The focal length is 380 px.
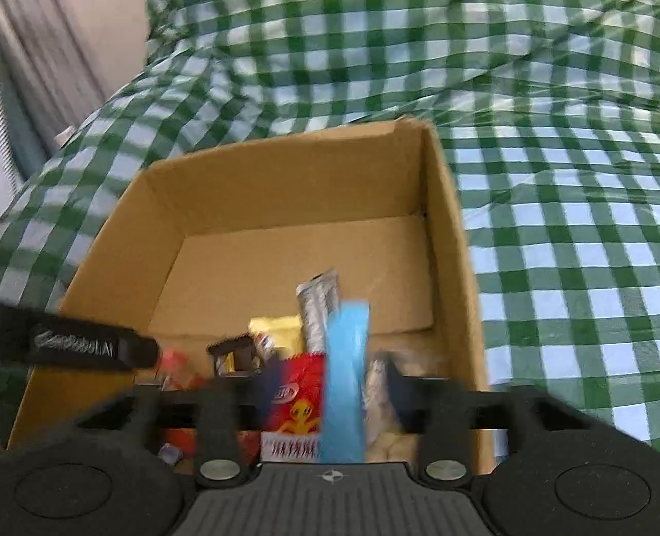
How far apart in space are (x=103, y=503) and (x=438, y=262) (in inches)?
11.15

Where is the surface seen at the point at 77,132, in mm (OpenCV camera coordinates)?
(-331, -178, 401)

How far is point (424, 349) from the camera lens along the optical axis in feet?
0.89

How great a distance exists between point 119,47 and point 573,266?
1024 millimetres

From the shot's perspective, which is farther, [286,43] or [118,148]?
[286,43]

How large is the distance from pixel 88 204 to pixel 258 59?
1.181 feet

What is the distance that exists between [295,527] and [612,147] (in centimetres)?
55.8

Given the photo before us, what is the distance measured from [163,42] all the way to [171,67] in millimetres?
187

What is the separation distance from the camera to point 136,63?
77.1 cm

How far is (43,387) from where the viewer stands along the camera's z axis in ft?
0.67

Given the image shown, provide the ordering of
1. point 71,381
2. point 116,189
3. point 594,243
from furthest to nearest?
point 116,189 → point 594,243 → point 71,381

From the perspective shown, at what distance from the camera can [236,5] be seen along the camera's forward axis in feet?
1.58

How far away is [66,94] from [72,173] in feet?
1.91

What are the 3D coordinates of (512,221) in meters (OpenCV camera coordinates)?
(0.189, -0.048, 0.365)

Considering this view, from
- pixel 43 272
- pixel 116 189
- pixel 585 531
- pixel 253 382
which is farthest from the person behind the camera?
pixel 116 189

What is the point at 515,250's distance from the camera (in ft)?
1.13

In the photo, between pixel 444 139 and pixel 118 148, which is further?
pixel 444 139

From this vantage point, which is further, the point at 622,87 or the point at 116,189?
the point at 622,87

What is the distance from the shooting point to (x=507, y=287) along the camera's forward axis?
12.60 inches

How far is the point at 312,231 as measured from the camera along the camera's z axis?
0.38 meters

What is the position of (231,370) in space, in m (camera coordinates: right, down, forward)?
(-0.075, 0.077, 0.276)

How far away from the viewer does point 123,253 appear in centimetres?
31.1

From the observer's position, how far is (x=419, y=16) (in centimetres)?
44.6
